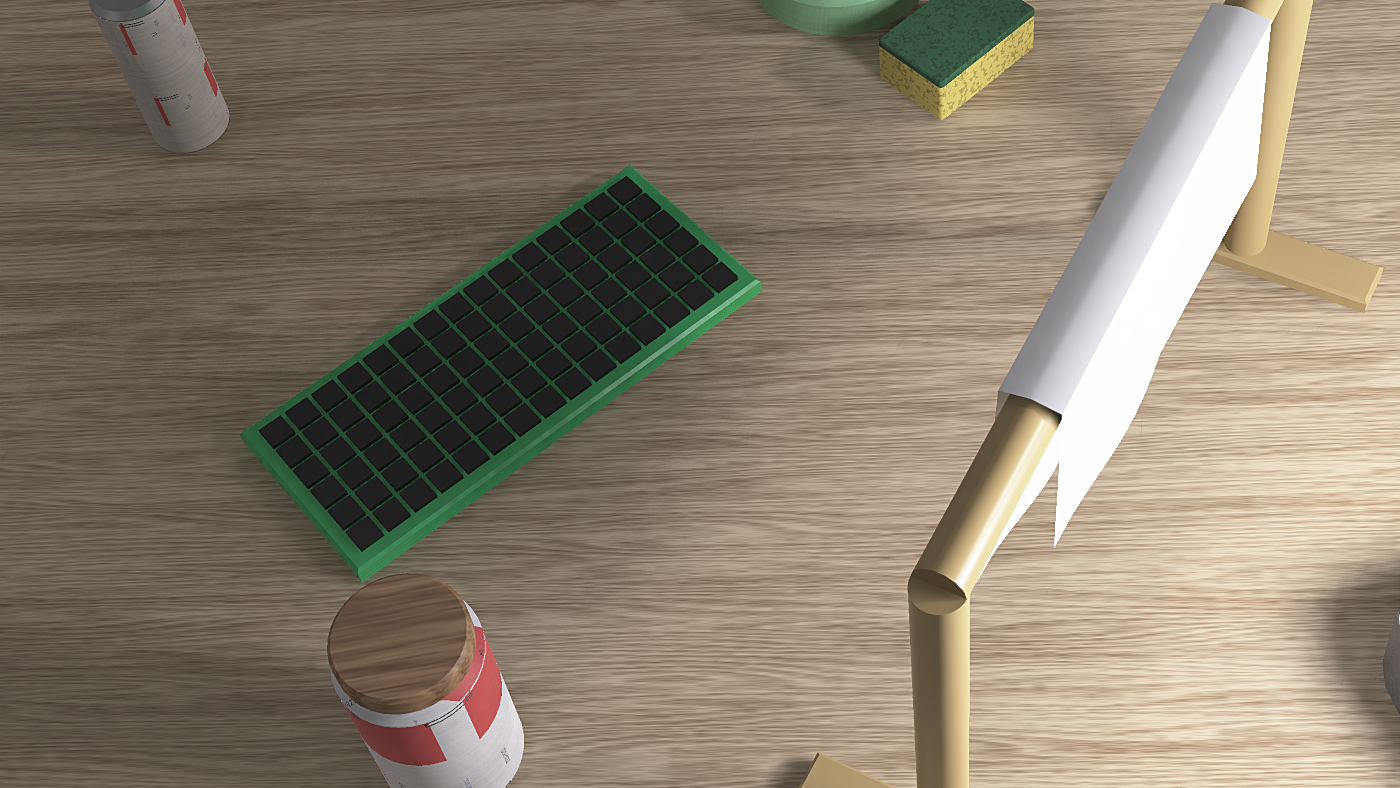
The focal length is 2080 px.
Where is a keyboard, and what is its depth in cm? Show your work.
Location: (497, 369)
Edges: (300, 508), (693, 222)
Span in the image = √((693 - 300)² + (508 - 222)²) = 486 px
Physical span ≈ 30.0 cm
Depth = focal length · physical span / span in the image = 2080 · 30.0 / 486 = 128.4 cm
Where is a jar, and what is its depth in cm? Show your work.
Location: (424, 686)
Edges: (352, 720), (495, 661)
Span in the image = √((495 - 352)² + (720 - 661)²) = 155 px
Physical span ≈ 7.6 cm
Depth = focal length · physical span / span in the image = 2080 · 7.6 / 155 = 102.0 cm
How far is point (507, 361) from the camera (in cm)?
125.2
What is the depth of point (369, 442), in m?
1.229
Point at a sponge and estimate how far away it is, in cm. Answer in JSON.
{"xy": [954, 50], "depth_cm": 132.6}
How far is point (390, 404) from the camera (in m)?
1.243
